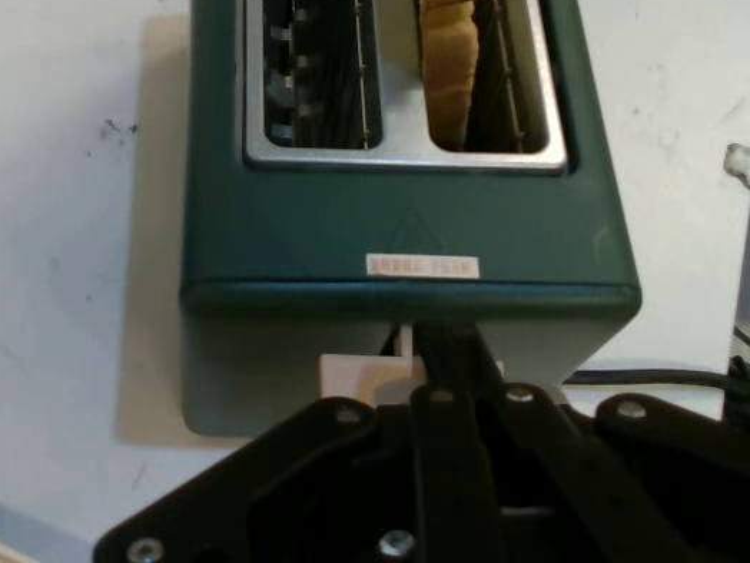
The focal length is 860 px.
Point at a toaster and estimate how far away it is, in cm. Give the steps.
Location: (338, 229)
Edge pixels: (189, 155), (609, 155)
Apparent size = 609 - 189 = 420 px
True size ≈ 12.1 cm
Distance from the camera = focal length · true size / apparent size = 860 · 12.1 / 420 = 24.8 cm
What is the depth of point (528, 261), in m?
0.234
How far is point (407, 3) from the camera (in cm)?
27.1
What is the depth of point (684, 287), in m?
0.409
